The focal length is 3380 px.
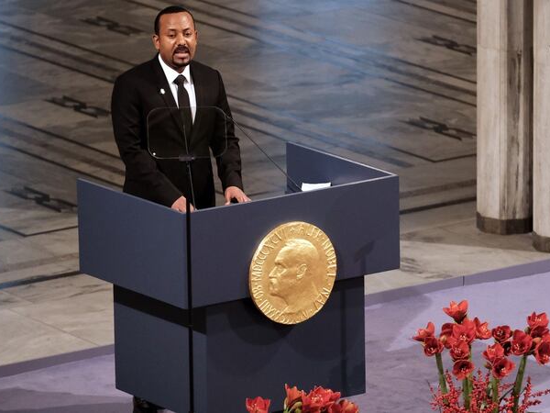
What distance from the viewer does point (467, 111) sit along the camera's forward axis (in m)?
23.9

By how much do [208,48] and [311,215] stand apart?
610 inches

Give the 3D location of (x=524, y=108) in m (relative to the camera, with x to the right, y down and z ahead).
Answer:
(1.39, -0.54, 18.79)

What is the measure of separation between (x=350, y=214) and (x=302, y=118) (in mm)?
11316

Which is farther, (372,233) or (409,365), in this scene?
(409,365)

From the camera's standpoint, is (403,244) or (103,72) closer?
(403,244)

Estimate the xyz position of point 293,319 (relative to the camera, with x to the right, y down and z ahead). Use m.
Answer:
(0.07, 0.41, 12.17)

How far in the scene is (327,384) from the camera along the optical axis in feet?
41.7

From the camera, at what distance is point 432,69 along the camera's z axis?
26040mm

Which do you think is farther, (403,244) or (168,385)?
(403,244)

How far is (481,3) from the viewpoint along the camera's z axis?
18696 millimetres

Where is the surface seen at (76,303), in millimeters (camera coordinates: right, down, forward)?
(-992, 483, 16913)

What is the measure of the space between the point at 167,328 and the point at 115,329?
62cm

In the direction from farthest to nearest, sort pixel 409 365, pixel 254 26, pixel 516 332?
1. pixel 254 26
2. pixel 409 365
3. pixel 516 332

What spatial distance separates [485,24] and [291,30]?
32.3 feet

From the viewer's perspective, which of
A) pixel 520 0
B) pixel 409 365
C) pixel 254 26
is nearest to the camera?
pixel 409 365

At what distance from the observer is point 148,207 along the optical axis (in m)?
11.9

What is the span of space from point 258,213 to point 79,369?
11.4 feet

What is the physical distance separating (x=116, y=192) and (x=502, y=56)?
670 centimetres

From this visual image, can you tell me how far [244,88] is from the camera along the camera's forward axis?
2527cm

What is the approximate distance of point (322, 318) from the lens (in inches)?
495

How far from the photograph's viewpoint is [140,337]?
1264 centimetres

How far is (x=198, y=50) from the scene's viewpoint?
2725cm
